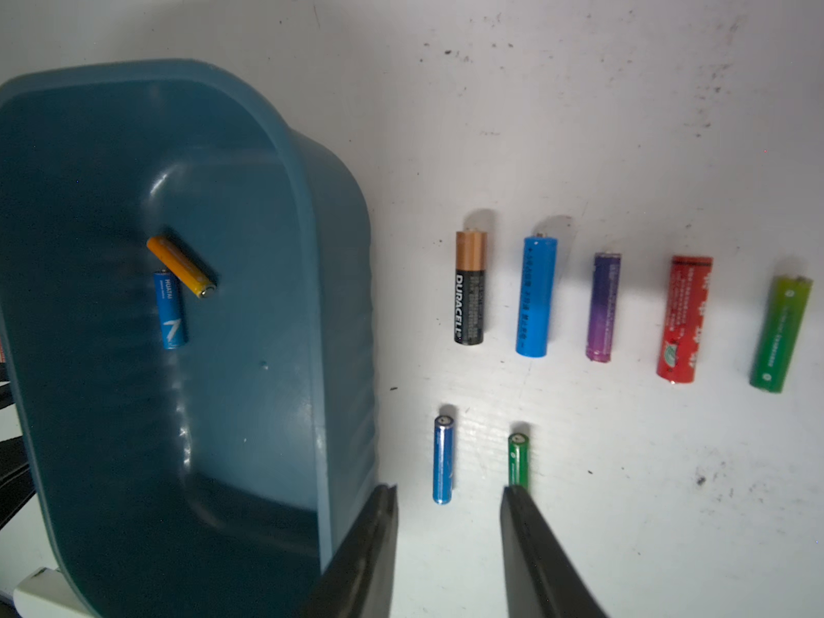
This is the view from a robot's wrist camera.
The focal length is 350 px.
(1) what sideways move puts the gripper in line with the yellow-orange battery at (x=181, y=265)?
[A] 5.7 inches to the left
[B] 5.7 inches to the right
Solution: A
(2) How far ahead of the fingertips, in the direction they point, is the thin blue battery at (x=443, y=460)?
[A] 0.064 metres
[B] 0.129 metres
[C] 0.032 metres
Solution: A
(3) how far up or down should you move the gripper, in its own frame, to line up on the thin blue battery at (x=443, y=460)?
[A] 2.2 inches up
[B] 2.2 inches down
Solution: B
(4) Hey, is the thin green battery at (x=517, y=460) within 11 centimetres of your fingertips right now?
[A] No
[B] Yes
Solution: B
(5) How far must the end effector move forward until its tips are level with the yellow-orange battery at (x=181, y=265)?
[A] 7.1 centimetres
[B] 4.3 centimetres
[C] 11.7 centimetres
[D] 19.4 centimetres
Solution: C
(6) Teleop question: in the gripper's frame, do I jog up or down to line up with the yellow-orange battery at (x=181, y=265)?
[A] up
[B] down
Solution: A
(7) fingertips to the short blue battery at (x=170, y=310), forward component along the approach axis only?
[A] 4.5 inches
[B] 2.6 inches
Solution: A
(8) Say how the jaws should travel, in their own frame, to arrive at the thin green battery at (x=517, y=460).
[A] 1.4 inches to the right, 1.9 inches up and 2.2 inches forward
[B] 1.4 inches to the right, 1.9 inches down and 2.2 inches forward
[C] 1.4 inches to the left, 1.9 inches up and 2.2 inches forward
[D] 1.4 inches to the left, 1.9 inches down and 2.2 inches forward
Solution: B
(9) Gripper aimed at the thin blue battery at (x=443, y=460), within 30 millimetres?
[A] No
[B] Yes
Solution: A
